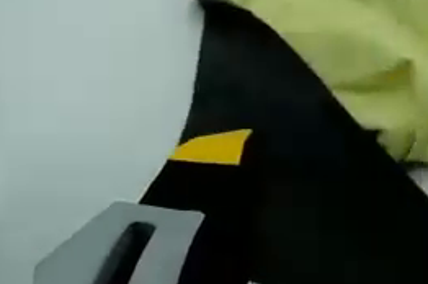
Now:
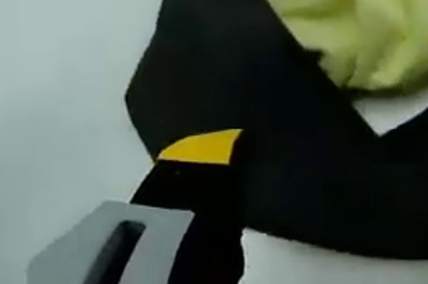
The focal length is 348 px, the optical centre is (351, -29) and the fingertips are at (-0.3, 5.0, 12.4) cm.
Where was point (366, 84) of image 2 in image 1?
[424, 157]
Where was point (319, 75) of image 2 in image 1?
[377, 150]
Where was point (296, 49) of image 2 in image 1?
[353, 127]
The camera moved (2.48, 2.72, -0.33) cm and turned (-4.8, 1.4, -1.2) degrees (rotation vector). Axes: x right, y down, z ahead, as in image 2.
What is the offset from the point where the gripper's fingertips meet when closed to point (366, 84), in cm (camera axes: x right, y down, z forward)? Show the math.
Same point in image 1: (424, 157)
Lens distortion: too large to triangulate
Depth by eye ~ 18.0 cm
Right of the camera ~ 0.8 cm
Down from the camera ~ 6.1 cm
Offset = (right, down, depth) - fingertips = (0.8, 6.1, 18.0) - (-0.3, 5.0, 12.4) = (1.1, 1.1, 5.6) cm
If I closed now, would that point be between the fingertips? no
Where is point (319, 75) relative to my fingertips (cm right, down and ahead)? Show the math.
Same point in image 1: (377, 150)
Lens distortion: too large to triangulate
Depth by eye ~ 17.7 cm
Right of the camera ~ -1.7 cm
Down from the camera ~ 5.5 cm
Offset = (right, down, depth) - fingertips = (-1.7, 5.5, 17.7) - (-0.3, 5.0, 12.4) = (-1.4, 0.5, 5.3) cm
If I closed now, would that point be between the fingertips? no
